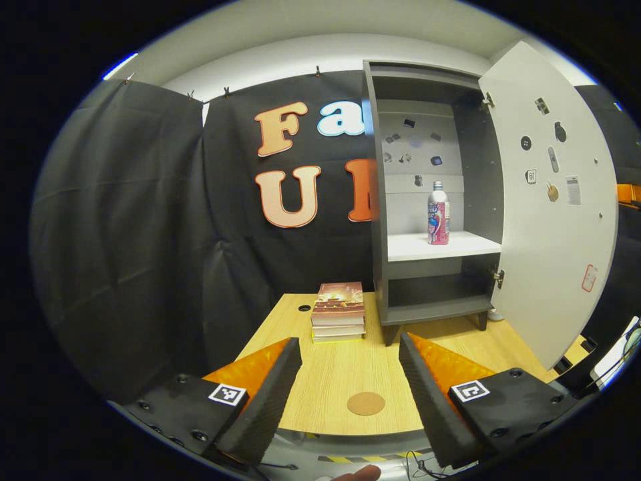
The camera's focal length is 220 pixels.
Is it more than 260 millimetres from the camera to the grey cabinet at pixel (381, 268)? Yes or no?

Yes.

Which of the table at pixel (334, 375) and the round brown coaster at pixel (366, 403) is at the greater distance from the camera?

table

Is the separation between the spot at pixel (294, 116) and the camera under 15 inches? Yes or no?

No.

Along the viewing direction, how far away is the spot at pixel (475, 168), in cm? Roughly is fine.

55

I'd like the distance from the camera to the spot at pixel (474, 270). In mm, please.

594

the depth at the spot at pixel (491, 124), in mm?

360

